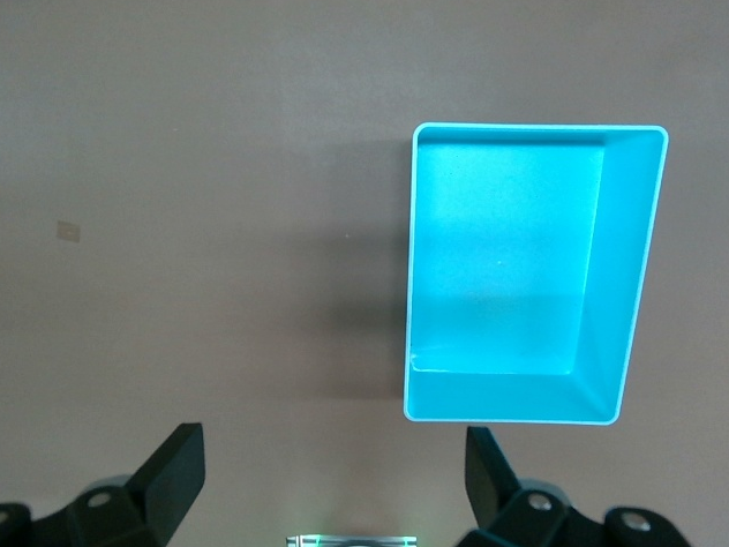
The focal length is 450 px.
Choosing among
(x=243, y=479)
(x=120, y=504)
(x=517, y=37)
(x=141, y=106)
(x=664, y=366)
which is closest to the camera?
(x=120, y=504)

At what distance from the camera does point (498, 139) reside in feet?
1.653

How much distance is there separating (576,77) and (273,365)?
508 mm

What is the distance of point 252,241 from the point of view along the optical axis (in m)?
0.559

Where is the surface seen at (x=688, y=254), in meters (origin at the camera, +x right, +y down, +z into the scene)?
(0.398, -0.023, 0.541)

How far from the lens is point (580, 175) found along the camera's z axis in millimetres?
521

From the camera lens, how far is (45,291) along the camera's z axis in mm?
588

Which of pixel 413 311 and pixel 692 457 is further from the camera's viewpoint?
pixel 692 457

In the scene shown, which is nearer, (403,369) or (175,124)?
(175,124)

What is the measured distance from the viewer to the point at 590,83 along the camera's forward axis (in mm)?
497

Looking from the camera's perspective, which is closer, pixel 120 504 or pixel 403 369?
pixel 120 504

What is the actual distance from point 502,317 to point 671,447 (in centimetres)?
31.3

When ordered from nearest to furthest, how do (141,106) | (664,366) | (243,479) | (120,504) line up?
1. (120,504)
2. (141,106)
3. (664,366)
4. (243,479)

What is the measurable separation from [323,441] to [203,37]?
533 mm

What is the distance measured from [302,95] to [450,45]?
0.573 ft

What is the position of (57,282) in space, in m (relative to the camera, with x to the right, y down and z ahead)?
(-0.403, 0.011, 0.584)

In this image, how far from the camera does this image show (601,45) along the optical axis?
1.598ft

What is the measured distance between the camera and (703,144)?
0.508 meters

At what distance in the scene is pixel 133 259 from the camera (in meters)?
0.571

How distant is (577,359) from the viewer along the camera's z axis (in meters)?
0.571

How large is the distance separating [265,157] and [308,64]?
0.381 feet

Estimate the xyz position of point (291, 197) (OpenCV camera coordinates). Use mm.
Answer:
(-89, -92, 543)

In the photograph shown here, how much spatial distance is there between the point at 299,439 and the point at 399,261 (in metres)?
0.292
